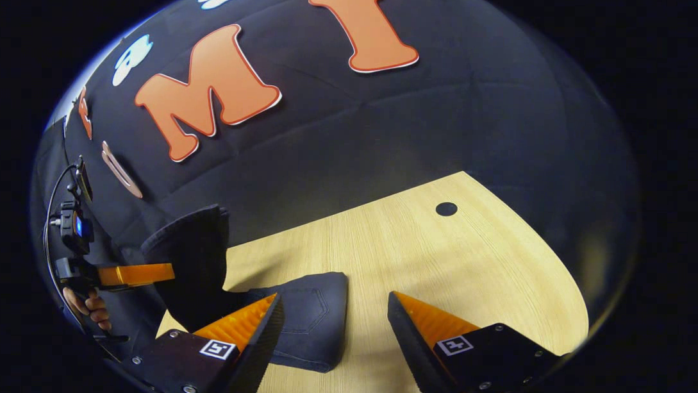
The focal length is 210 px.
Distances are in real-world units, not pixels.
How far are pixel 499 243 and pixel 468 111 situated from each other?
1.276 ft

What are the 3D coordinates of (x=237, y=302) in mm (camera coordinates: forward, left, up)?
(389, 273, -297)

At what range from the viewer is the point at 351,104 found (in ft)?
1.36

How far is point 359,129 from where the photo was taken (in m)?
0.46

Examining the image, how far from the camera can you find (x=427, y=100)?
428mm

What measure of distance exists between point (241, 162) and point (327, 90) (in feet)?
0.94

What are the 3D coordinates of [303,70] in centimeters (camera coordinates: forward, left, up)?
(35.0, 8.7, 30.4)

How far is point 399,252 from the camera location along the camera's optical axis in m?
0.42

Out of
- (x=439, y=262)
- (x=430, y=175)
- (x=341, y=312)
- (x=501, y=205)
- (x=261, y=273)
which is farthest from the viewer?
(x=430, y=175)

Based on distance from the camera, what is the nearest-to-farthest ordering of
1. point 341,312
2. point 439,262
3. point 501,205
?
point 341,312 → point 439,262 → point 501,205

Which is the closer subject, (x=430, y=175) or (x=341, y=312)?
(x=341, y=312)

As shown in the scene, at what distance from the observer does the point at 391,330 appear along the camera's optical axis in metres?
0.26

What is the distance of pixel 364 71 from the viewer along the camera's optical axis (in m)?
0.37

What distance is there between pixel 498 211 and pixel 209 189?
30.31 inches

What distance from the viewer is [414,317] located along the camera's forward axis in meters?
0.10

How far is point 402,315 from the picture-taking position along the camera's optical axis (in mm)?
107

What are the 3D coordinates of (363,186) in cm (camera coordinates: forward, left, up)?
(56.5, -3.9, 3.2)

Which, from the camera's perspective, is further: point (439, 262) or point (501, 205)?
point (501, 205)

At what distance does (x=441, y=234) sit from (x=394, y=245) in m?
0.11

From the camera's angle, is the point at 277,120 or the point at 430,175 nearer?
the point at 277,120

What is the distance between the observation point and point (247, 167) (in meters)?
0.47

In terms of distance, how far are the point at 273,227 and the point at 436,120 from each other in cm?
59.6

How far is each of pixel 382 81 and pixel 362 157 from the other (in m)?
0.22
